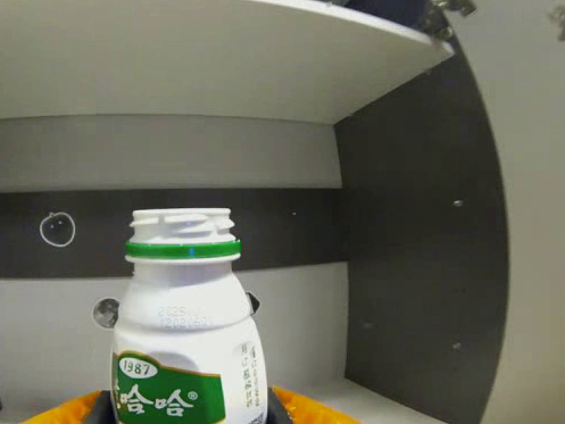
From the viewpoint of this photo, the shelf seen at (403, 420) is 361 mm away.
Point (438, 124) has a depth from the camera of 362 mm.
Measured from the camera, point (398, 160) is 429 mm away.
